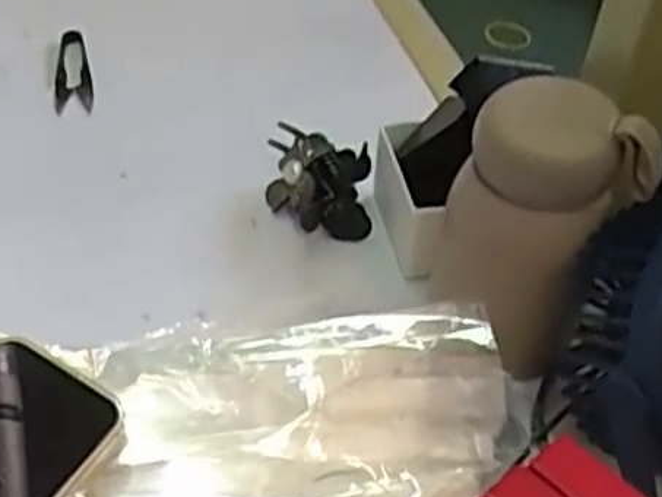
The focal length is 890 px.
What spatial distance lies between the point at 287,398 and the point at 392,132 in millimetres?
212

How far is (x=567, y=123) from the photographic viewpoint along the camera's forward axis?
38.1 cm

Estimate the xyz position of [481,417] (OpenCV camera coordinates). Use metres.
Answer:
(0.070, 0.078, 0.414)

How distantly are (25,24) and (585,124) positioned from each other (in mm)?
516

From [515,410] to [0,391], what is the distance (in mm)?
1231

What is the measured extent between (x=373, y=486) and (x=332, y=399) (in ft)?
0.145

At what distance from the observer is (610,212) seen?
16.30 inches

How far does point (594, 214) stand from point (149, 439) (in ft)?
0.737

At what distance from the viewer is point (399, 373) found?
1.348 ft

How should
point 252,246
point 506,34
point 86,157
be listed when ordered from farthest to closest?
point 506,34, point 86,157, point 252,246

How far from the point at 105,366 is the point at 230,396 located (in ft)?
0.198

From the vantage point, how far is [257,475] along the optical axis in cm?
38.3

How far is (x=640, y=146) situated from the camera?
395 mm

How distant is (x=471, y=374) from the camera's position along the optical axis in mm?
415

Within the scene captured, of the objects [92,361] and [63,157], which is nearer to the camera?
[92,361]

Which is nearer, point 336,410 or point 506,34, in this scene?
point 336,410

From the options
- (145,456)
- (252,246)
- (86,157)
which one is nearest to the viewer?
(145,456)

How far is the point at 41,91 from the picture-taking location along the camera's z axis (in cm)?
65.8

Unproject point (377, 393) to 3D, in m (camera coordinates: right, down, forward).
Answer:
(0.021, 0.067, 0.408)

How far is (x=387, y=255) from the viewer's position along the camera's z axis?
543mm

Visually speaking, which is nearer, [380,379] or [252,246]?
[380,379]

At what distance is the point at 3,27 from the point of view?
2.386ft

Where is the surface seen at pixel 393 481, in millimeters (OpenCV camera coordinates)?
(27, 100, 379)
